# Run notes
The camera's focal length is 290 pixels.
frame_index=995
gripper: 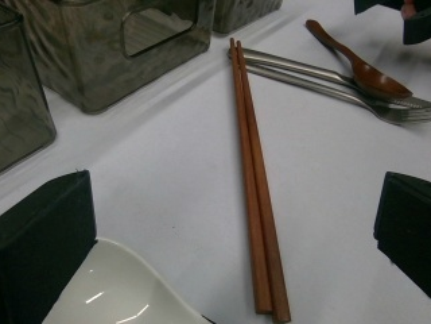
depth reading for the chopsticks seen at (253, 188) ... 176 millimeters
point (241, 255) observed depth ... 155 millimeters
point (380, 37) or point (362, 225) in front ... point (362, 225)
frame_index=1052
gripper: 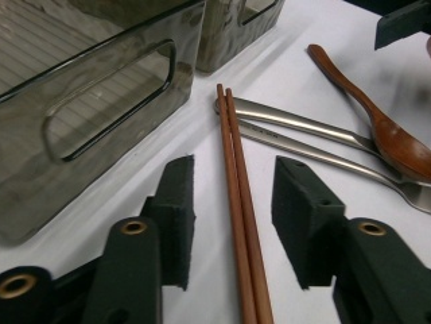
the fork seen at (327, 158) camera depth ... 205 millimeters
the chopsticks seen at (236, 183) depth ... 171 millimeters
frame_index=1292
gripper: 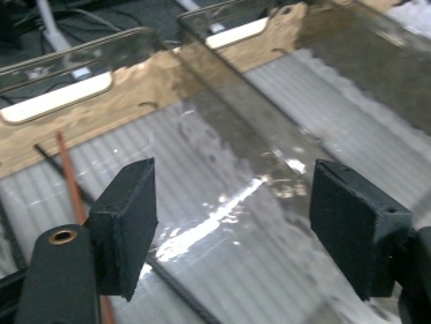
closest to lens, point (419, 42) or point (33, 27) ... point (419, 42)
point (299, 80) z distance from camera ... 323 millimeters
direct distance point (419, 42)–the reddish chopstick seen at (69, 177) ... 315 millimeters
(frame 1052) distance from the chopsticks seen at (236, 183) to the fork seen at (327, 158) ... 76 millimeters
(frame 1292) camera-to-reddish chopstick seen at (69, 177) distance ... 222 millimeters
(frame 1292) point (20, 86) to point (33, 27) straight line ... 1542 millimeters
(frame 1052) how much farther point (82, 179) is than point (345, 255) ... 78 millimeters
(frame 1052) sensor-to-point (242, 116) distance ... 216 millimeters
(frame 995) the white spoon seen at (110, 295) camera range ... 124 millimeters
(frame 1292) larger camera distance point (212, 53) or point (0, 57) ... point (0, 57)
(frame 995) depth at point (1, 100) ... 144 millimeters
